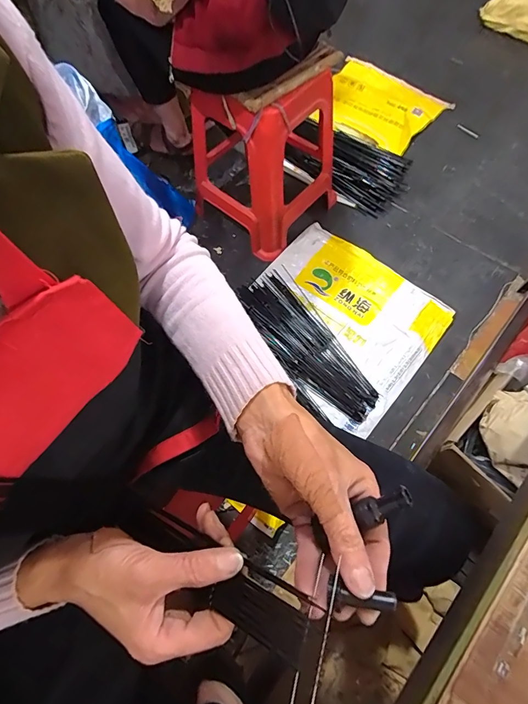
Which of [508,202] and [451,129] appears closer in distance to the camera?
[508,202]

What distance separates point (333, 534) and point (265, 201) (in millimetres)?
1003

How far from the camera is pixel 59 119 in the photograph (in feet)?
0.676

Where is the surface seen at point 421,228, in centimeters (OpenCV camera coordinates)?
(54.2, -42.7, 129.5)

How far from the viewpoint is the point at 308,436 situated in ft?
0.833

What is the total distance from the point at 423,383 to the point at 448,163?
34.68 inches

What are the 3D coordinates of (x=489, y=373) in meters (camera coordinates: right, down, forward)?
(0.545, 0.052, 0.907)

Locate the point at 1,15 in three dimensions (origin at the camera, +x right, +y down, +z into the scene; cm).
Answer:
(-12.1, -15.6, 17.4)

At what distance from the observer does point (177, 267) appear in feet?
1.216

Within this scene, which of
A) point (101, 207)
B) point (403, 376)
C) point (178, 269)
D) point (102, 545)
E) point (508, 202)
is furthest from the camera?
point (508, 202)

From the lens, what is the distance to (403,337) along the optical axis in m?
1.115

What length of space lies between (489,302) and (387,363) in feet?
1.260

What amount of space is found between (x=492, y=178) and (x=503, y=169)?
0.079m

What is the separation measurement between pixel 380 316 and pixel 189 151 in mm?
827

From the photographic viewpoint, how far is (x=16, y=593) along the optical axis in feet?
0.818

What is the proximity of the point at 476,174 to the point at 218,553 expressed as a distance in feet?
5.265

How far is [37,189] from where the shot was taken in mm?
186

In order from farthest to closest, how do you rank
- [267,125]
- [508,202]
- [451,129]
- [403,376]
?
[451,129] → [508,202] → [403,376] → [267,125]

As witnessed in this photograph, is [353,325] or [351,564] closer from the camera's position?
[351,564]

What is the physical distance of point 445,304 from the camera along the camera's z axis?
1151 mm

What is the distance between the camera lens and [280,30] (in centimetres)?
73.0

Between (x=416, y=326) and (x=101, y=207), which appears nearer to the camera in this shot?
(x=101, y=207)

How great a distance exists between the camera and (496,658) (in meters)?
0.243
